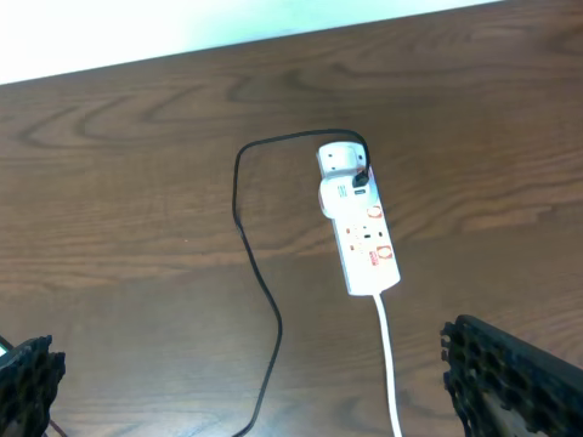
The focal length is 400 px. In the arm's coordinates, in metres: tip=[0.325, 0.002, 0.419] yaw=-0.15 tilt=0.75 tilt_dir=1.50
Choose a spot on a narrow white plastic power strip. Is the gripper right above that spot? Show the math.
Narrow white plastic power strip: at (371, 272)
Where the gripper would land: (264, 348)
Gap right in the picture ≈ 0.135 m
Gap up in the picture ≈ 0.091 m
Picture right, in the arm's axes = (cos(yaw), sin(yaw)) = (cos(-0.15), sin(-0.15)) = (0.989, -0.149)
Picture up, in the arm's axes = (-sin(yaw), cos(yaw)) = (0.149, 0.989)
Move = gap right · picture right + gap up · picture up = 0.135 · (0.989, -0.149) + 0.091 · (0.149, 0.989) = (0.147, 0.070) m
Goal = tip + move = (0.325, 0.002) + (0.147, 0.070) = (0.472, 0.072) m
Distance to move = √(0.147² + 0.070²) = 0.163 m
Lined up (within 0.02 m)? 0.163 ≥ 0.02, so no
